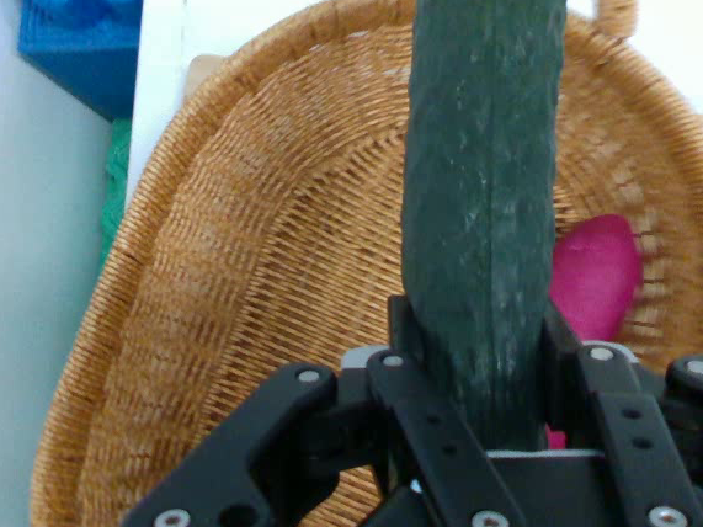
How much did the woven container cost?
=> I can't tell its price from the photo.
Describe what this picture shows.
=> A black robot gripper holds what looks like a cucumber over a brown wicker basket with a magenta object inside.
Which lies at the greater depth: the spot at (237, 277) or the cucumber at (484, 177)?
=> spot at (237, 277)
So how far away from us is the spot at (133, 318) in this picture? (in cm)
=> 34.9
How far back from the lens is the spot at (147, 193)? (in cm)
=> 33.3
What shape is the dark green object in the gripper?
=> Long and cylindrical
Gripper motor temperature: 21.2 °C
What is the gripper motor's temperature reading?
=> 21.2 °C
